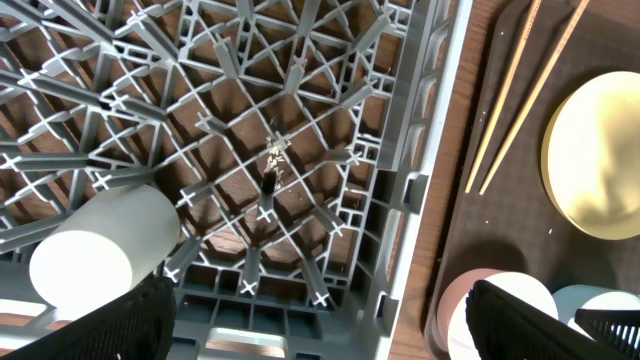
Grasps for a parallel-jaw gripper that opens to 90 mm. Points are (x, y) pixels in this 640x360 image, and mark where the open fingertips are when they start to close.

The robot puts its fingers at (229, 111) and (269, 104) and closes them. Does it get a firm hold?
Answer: No

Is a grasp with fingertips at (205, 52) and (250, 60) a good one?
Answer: Yes

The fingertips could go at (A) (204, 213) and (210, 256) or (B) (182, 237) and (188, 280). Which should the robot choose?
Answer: B

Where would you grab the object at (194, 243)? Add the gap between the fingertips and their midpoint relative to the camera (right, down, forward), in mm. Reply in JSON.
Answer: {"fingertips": [[169, 249], [197, 268]], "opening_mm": 26, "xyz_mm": [-109, 62, 254]}

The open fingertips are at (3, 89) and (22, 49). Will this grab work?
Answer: No

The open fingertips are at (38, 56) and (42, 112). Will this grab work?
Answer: Yes

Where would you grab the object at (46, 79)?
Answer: [[56, 109], [71, 69]]

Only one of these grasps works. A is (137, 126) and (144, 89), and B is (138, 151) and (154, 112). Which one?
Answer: A

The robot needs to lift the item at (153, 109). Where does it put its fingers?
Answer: [[131, 128], [149, 88]]

